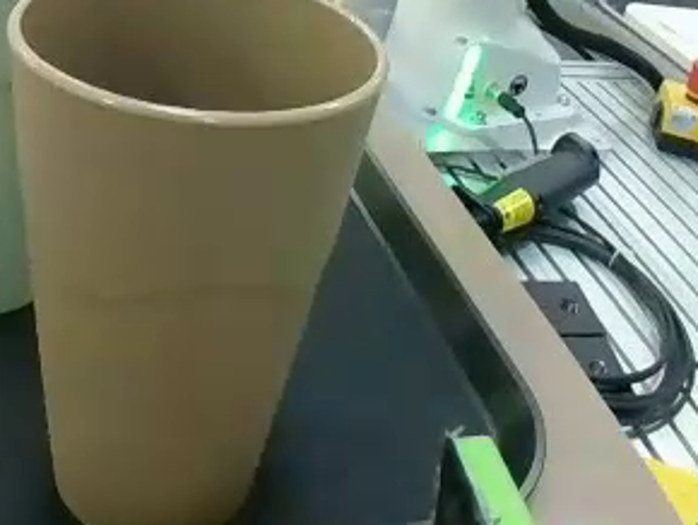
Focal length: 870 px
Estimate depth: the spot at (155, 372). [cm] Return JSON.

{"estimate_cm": 19.9}

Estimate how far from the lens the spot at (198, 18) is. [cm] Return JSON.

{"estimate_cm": 22.2}

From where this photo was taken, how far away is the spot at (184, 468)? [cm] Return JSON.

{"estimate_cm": 22.7}

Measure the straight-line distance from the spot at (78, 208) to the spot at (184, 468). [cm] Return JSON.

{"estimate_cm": 8.7}

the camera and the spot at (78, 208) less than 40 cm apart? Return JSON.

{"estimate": true}

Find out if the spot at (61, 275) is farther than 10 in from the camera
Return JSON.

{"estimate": false}

